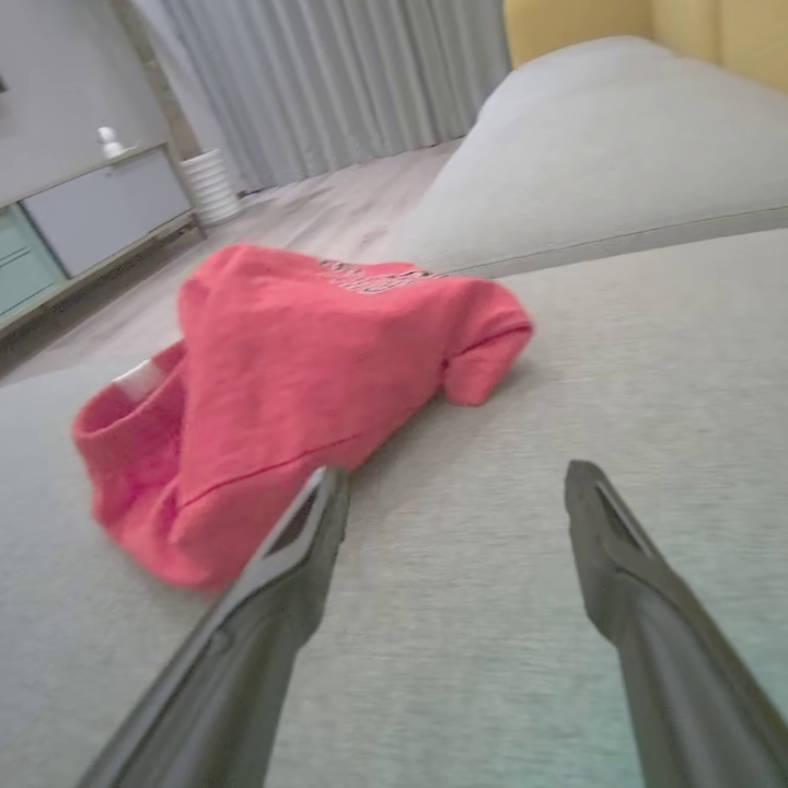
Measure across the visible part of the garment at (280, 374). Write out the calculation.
Actual size ≈ 17.2 cm
Endpoints: (92, 507), (427, 272)
Size in the image = √((427 - 92)² + (507 - 272)²) = 409 px
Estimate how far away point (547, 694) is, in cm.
13.9
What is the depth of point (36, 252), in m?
1.99
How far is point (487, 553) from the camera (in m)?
0.18
